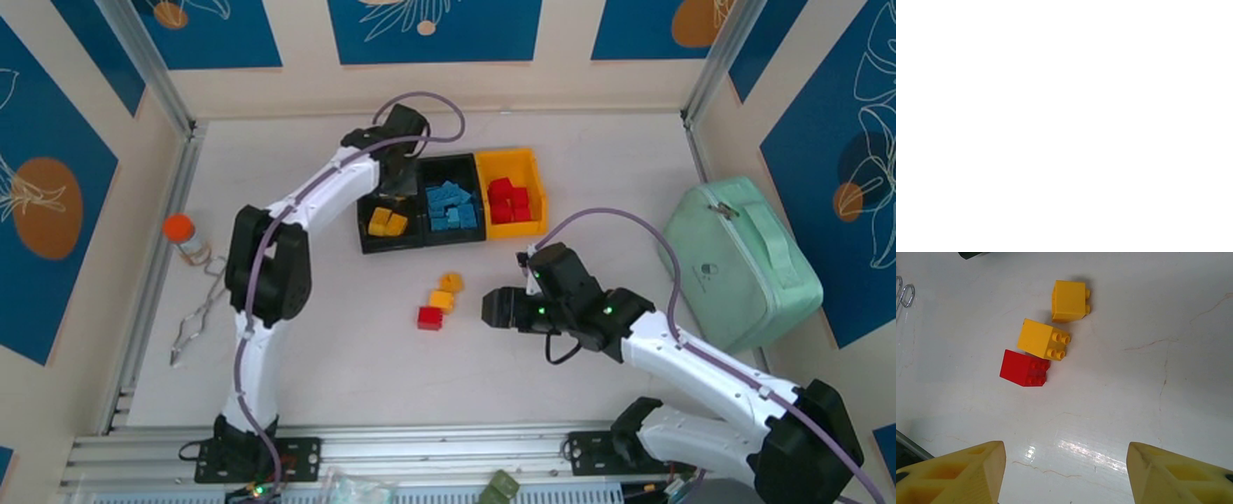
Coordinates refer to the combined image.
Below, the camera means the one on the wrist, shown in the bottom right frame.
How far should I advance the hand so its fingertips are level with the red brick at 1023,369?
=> 12.2 cm from the fingertips.
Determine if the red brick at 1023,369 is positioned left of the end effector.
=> Yes.
